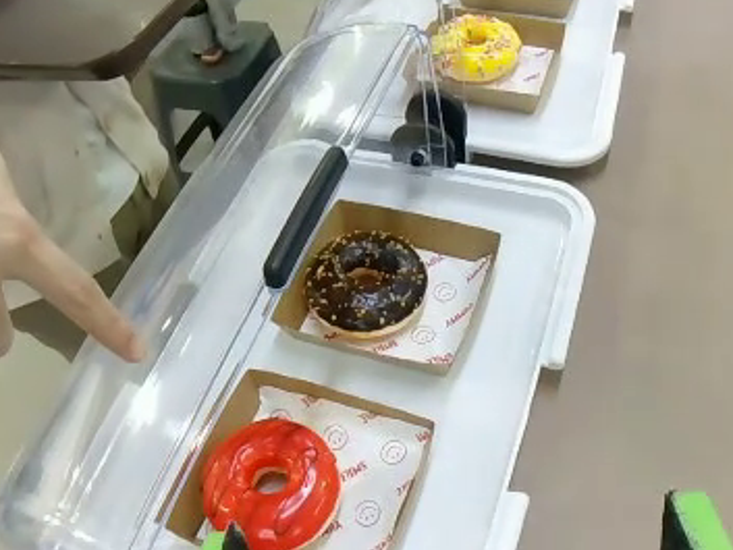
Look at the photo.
(1) Please determine whether the red donut located at <270, 486> is closer to the camera than the spot at <44, 385>. True or false?
Solution: True
(2) nearer the camera? the spot at <408, 418> or the spot at <659, 208>
Solution: The spot at <408, 418>
(3) Estimate depth: the spot at <428, 385>.
Solution: Approx. 53.5 cm
(4) Of the spot at <100, 453> and the spot at <15, 422>, which one is farther from the camera?
Solution: The spot at <15, 422>
(5) Tell me the distance from the viewpoint to the spot at <374, 241>.
Solution: Approx. 58.7 cm
(6) Find the distance between the spot at <428, 385> and the red donut located at <270, 486>.
Solution: Approx. 13.5 cm
